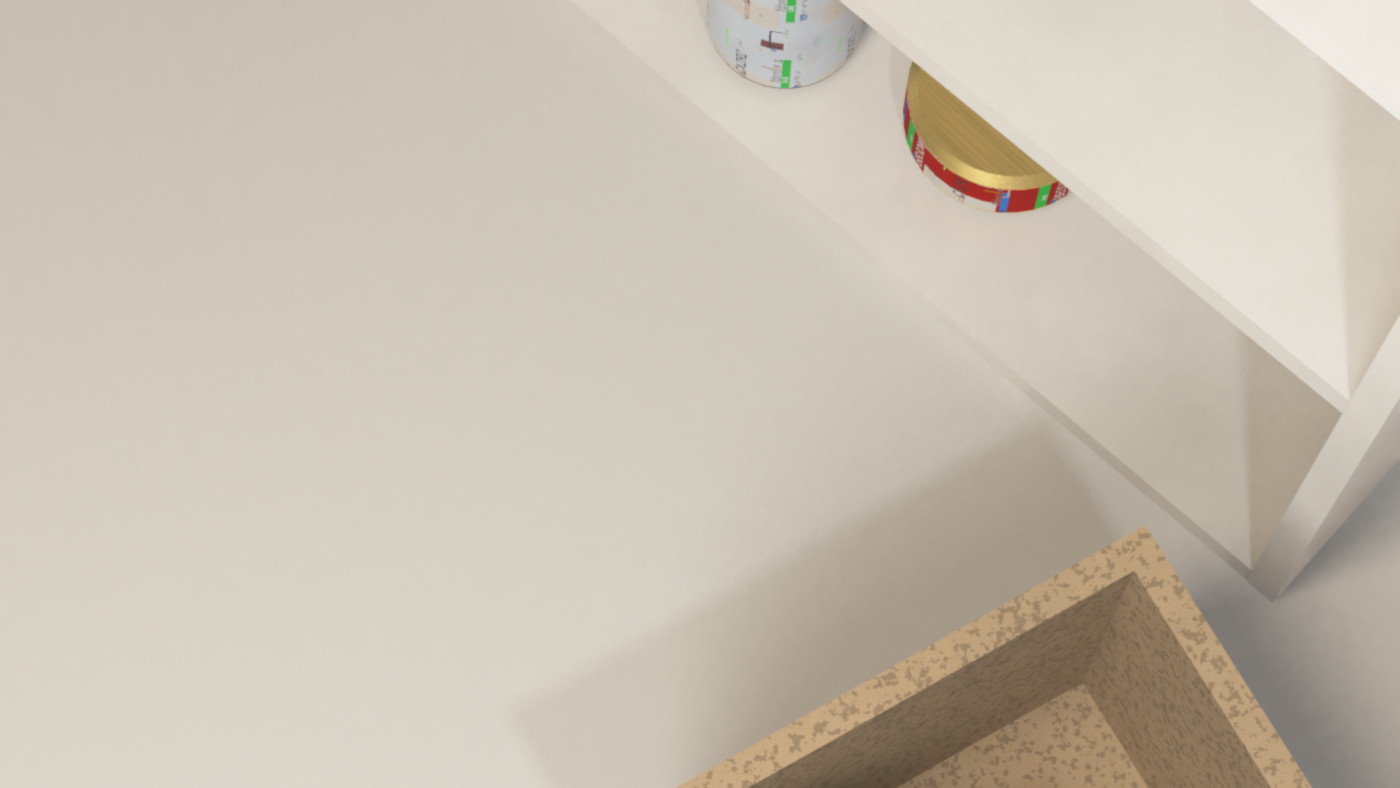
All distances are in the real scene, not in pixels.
Input: What's the spatial distance between point <1297, 388> and point <1373, 266>? Answer in a sentence.
Output: In the real scene, point <1297, 388> and point <1373, 266> are separated by 0.22 m, point to point.
Input: what depth is point <1149, 470> at
Answer in a sentence.
Output: Judging by eye, point <1149, 470> is 1.46 m from the camera.
Input: What is the depth value of point <1373, 266>? Answer in a sentence.
Output: The distance between the lens and point <1373, 266> is 1.25 m.
Input: Distance from camera: which is greater, point <750, 609> or point <1237, 319>? Answer in a sentence.
Output: When point <750, 609> and point <1237, 319> are compared by camera distance, the farther is point <750, 609>.
